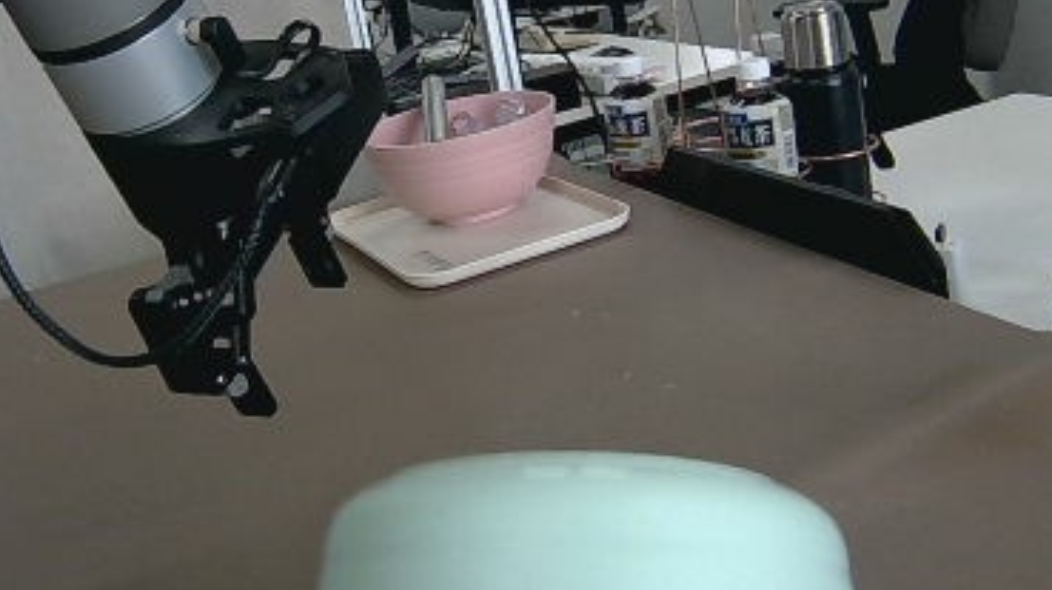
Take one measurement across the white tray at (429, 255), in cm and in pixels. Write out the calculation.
Real size ≈ 25.6 cm
Opposite edges: (358, 248), (629, 216)
Size in the image = √((629 - 358)² + (248 - 216)²) = 273 px
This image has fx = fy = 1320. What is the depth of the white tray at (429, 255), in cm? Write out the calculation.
Depth = focal length × real size / size in the image = 1320 × 25.6 / 273 = 123.8 cm
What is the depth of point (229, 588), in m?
0.702
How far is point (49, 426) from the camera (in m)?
0.989
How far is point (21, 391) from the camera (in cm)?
107.2
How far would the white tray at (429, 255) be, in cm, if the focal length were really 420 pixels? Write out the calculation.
Depth = focal length × real size / size in the image = 420 × 25.6 / 273 = 39.4 cm
